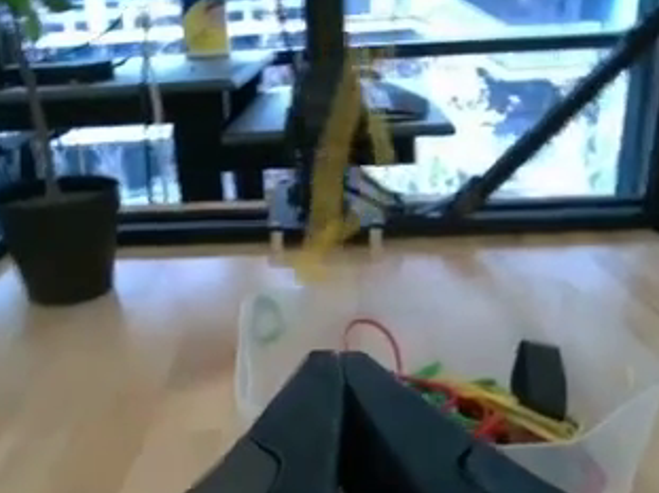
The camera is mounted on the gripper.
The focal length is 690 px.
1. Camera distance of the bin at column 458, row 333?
Around 52.9 centimetres.
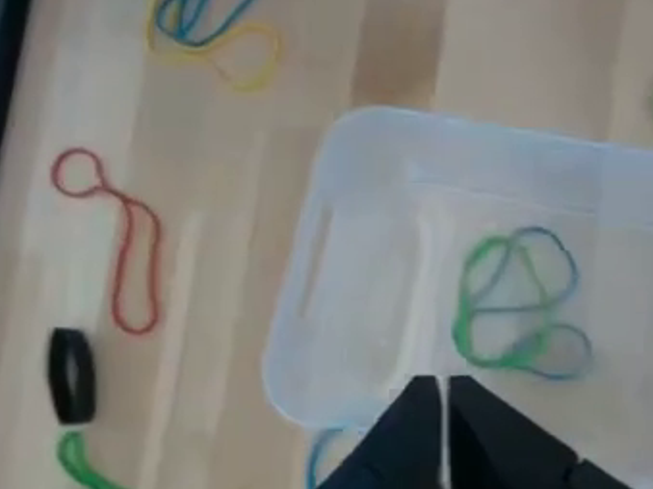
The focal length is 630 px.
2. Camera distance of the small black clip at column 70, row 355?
Around 36.7 centimetres.
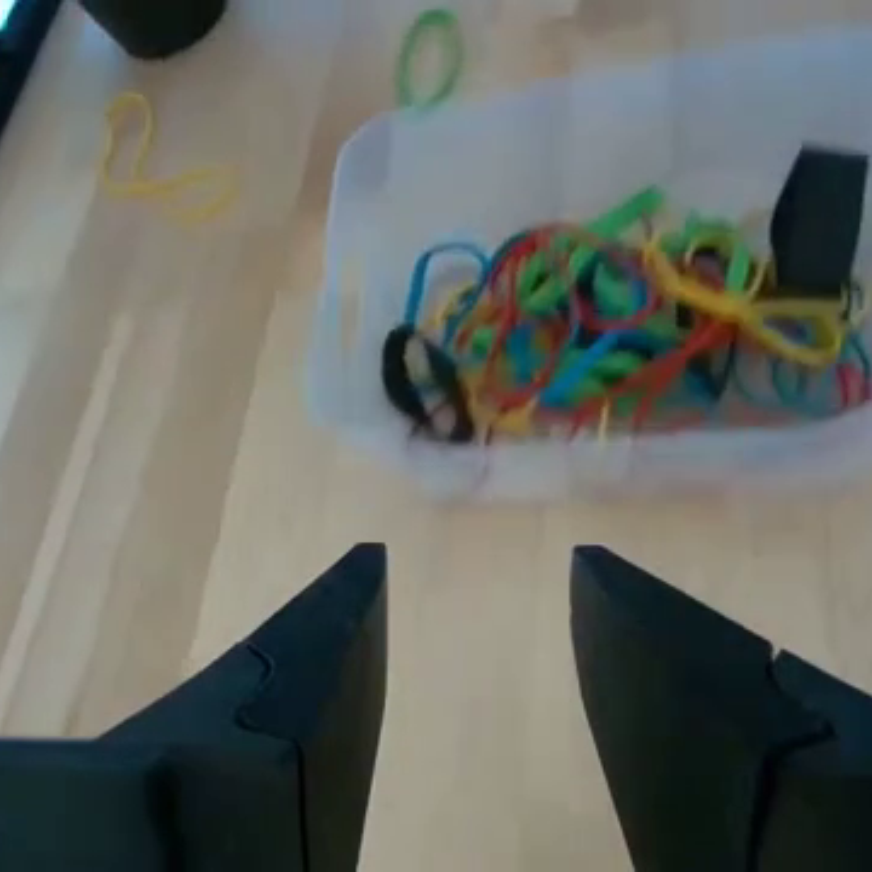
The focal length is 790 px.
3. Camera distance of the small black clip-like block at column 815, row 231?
Around 27.6 centimetres.
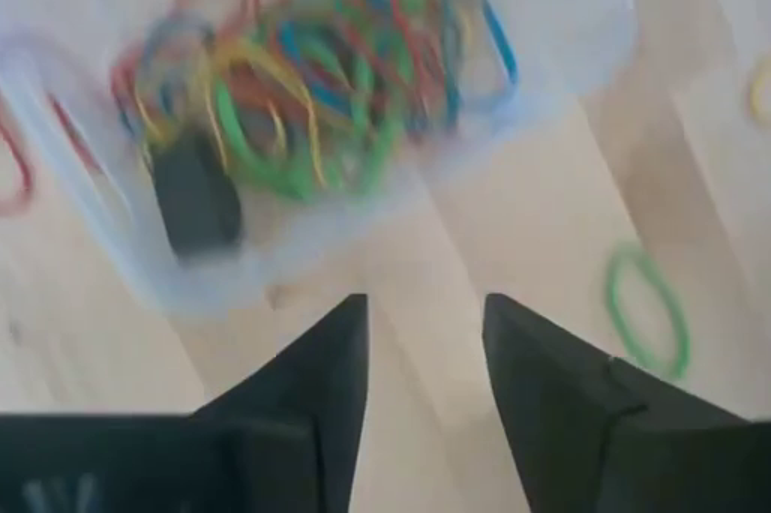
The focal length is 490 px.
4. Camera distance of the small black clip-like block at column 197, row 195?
Around 19.0 centimetres.
